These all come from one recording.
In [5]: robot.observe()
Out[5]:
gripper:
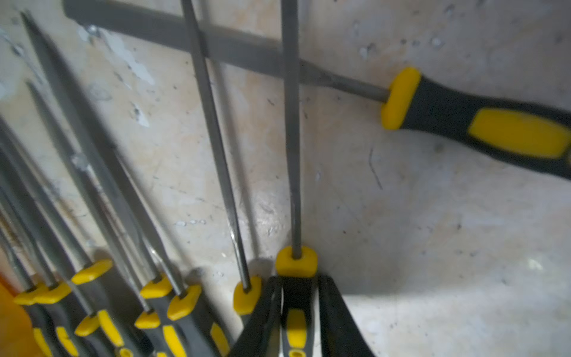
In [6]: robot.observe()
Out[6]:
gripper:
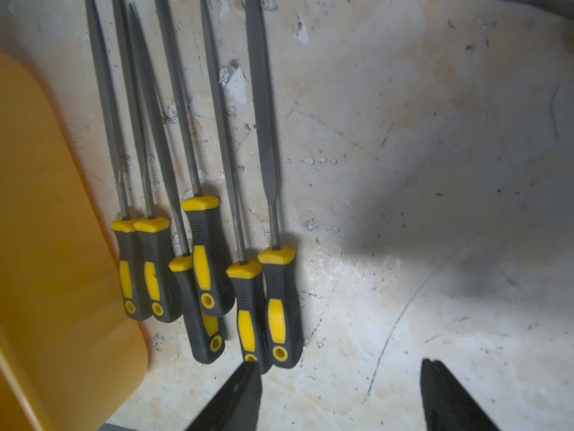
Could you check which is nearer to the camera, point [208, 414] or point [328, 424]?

point [208, 414]

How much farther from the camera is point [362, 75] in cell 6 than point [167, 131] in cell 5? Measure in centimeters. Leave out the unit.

2.3

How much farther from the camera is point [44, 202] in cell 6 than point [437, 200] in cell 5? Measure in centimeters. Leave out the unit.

9.3

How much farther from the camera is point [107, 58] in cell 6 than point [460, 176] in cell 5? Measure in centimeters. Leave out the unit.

8.8

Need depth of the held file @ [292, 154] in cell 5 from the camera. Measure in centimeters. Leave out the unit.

7.7

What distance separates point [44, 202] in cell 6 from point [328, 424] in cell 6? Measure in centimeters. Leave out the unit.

19.6

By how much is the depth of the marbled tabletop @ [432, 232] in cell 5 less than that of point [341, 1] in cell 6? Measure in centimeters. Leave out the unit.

2.2

